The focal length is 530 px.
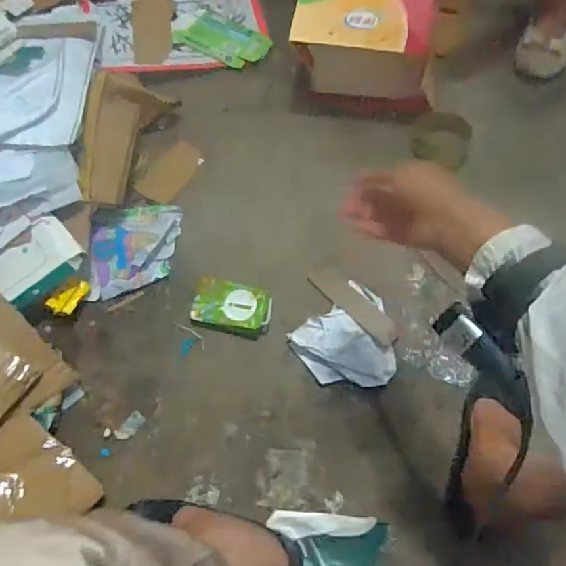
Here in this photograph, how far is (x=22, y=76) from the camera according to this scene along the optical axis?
81.2cm

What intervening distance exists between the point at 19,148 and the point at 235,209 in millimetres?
327

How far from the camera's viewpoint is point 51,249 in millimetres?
781

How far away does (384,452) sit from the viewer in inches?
28.69

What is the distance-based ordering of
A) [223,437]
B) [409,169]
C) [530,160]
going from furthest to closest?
[530,160] > [223,437] > [409,169]

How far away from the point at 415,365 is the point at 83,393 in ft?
1.57

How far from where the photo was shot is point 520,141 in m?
1.00

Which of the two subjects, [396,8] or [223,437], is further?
[396,8]

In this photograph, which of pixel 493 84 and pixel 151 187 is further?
pixel 493 84

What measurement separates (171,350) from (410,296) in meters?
0.36

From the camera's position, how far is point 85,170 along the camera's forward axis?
0.81 meters

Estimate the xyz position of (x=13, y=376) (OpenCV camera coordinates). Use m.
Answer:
(-0.360, 0.123, 0.706)

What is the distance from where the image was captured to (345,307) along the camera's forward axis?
797 millimetres

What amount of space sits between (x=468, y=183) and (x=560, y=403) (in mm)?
828

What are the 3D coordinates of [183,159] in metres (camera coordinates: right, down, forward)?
(-0.177, -0.219, 0.915)

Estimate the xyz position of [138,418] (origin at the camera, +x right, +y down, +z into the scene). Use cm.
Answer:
(-20.5, 19.0, 75.5)

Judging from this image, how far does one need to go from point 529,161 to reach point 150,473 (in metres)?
0.85

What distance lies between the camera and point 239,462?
71.4 centimetres

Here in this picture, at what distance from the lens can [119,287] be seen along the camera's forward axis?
82.3 centimetres

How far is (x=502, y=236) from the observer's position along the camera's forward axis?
380mm

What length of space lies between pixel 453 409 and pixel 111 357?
1.628ft

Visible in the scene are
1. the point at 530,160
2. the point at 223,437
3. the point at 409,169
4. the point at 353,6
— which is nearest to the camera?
the point at 409,169

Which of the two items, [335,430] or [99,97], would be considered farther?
[99,97]
